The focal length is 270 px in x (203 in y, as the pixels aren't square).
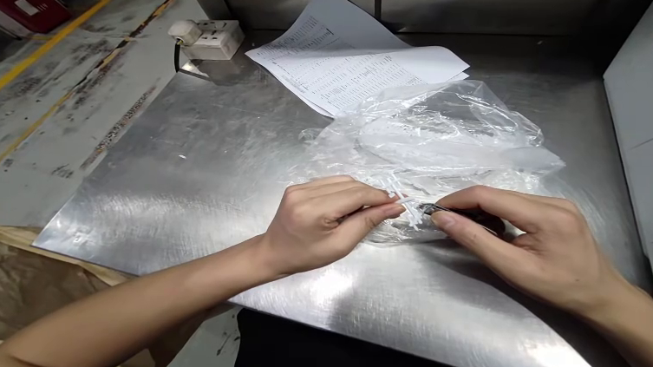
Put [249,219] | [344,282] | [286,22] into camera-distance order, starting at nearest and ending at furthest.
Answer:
[344,282]
[249,219]
[286,22]

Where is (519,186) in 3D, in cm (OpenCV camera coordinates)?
(20.1, 0.3, 28.5)

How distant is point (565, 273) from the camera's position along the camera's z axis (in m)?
0.179

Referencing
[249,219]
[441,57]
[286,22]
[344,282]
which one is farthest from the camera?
[286,22]

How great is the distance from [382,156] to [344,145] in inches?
1.98

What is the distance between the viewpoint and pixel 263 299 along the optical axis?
28.2cm

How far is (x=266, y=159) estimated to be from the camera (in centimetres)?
34.6

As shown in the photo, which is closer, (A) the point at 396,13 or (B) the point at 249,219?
(B) the point at 249,219

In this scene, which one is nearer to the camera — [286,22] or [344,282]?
[344,282]

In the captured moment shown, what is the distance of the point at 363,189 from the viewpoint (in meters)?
0.216

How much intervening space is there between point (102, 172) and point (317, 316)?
36.9 centimetres

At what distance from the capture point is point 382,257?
281mm

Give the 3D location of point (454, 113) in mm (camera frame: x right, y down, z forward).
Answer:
(156, -115, 320)

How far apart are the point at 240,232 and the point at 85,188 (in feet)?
0.799

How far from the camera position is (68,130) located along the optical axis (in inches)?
61.63

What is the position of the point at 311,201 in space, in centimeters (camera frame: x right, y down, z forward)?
(-1.1, 1.8, 20.8)

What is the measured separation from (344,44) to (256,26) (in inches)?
6.98

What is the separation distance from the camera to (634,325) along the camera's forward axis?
0.601 feet

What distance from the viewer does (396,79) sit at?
369mm

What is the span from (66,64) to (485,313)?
2.757 meters

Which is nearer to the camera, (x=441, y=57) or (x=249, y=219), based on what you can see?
(x=249, y=219)

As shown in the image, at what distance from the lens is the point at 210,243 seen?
0.312 metres

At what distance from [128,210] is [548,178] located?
489 mm
